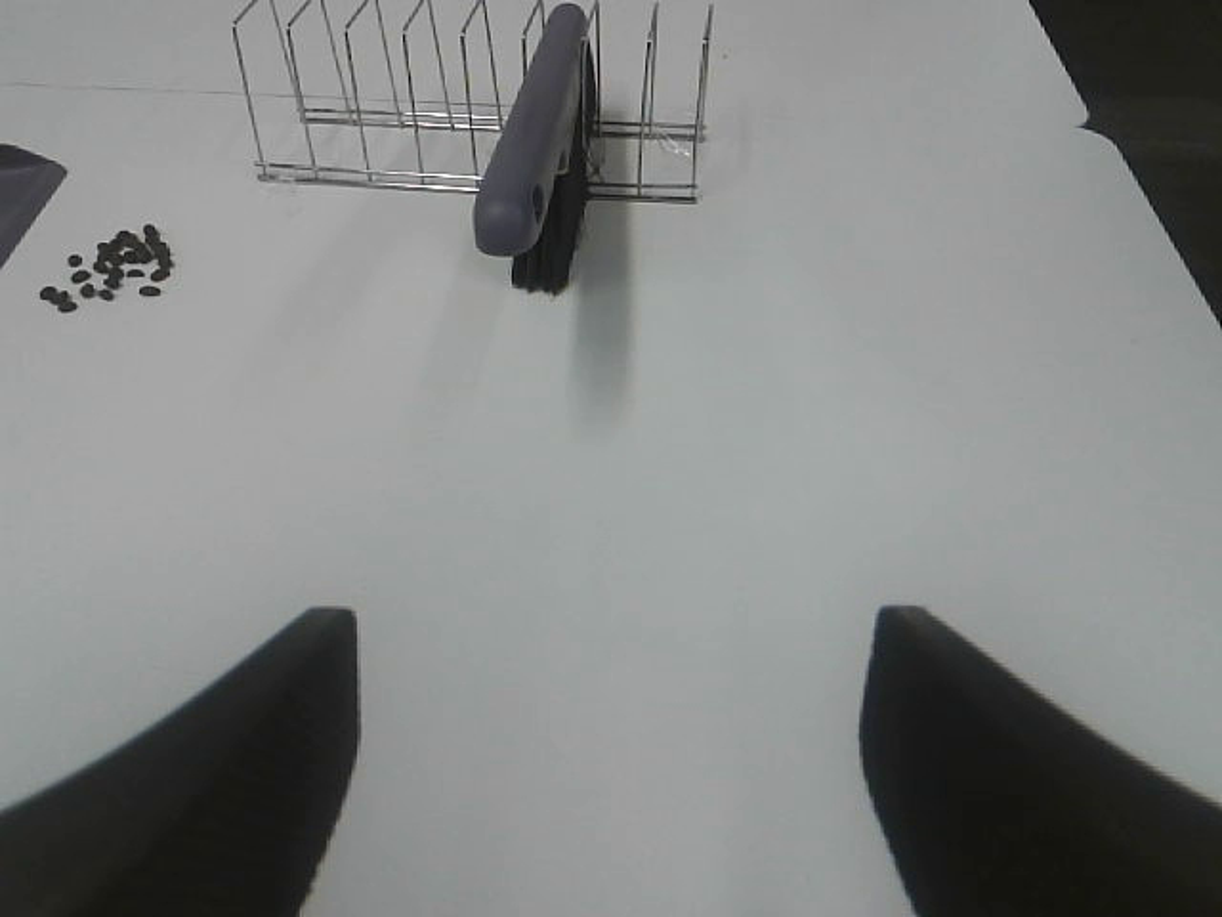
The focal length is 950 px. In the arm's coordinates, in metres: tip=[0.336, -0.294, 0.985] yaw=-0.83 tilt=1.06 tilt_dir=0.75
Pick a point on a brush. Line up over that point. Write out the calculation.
Brush: pixel (531, 195)
Spot straight below the gripper: below the image
Offset right in the image ≈ -0.031 m
Offset up in the image ≈ 0.288 m
Image right, in the arm's axes = (cos(yaw), sin(yaw)) = (cos(-0.83), sin(-0.83)) = (0.675, -0.738)
Image up, in the arm's axes = (-sin(yaw), cos(yaw)) = (0.738, 0.675)
Move = offset right · image right + offset up · image up = -0.031 · (0.675, -0.738) + 0.288 · (0.738, 0.675) = (0.192, 0.217) m
New position = tip + move = (0.336, -0.294) + (0.192, 0.217) = (0.528, -0.077) m
Length of the move = √(0.192² + 0.217²) = 0.290 m
Lined up to begin with (within 0.02 m)? 0.290 ≥ 0.02, so no
